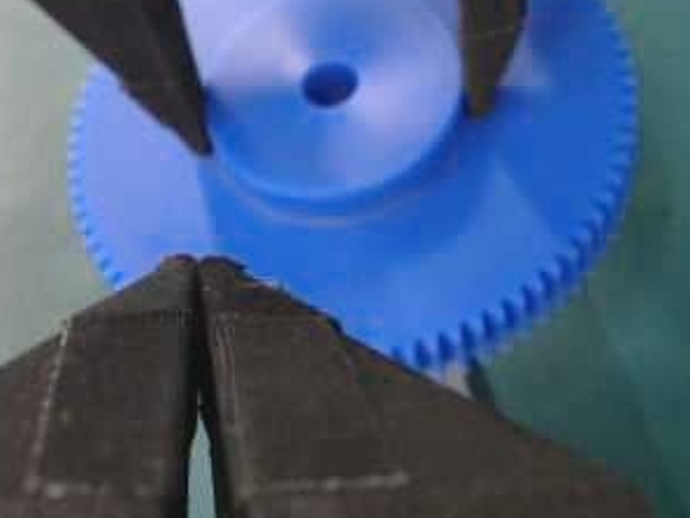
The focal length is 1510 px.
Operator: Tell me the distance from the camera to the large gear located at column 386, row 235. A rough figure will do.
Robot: 28 cm.
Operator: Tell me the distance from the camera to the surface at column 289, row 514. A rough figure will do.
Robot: 9 cm.
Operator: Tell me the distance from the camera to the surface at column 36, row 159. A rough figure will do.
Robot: 46 cm.
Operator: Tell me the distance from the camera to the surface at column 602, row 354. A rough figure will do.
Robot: 40 cm.
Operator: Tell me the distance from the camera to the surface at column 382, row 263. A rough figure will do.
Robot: 27 cm.
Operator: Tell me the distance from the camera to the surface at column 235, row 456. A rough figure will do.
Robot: 11 cm.
